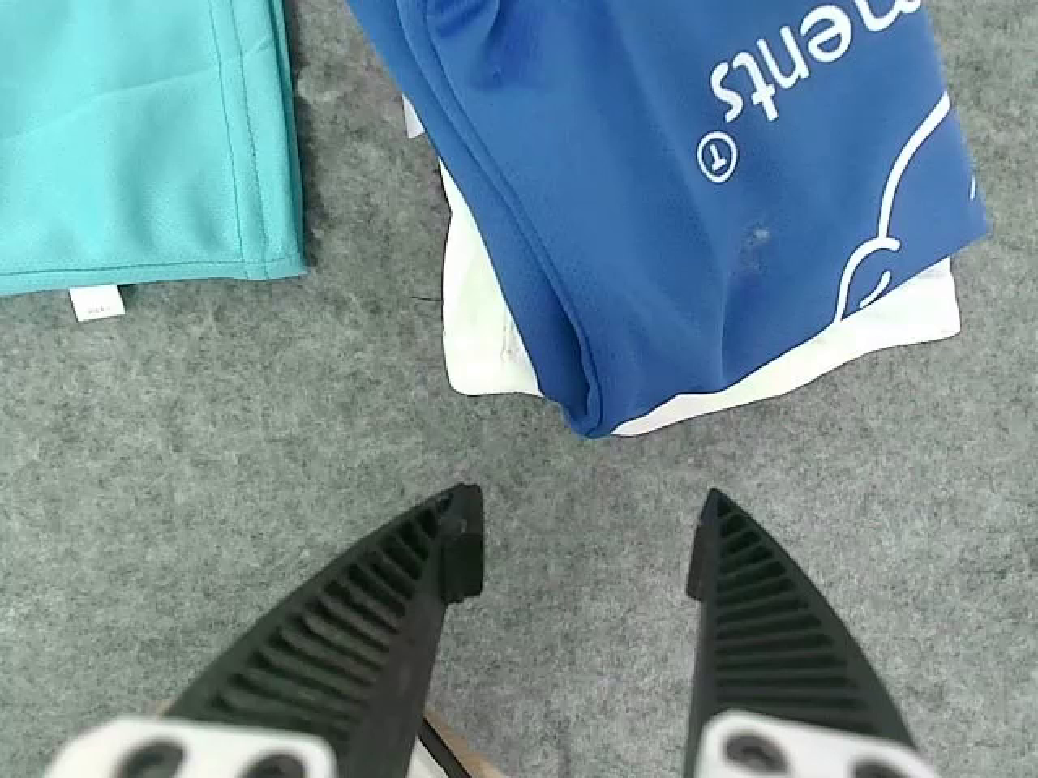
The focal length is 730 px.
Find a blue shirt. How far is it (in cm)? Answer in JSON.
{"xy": [649, 195], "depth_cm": 17.4}
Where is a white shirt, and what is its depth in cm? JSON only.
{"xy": [479, 324], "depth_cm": 20.0}
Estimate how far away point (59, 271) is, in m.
0.210
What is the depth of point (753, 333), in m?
0.193
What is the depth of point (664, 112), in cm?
17.6
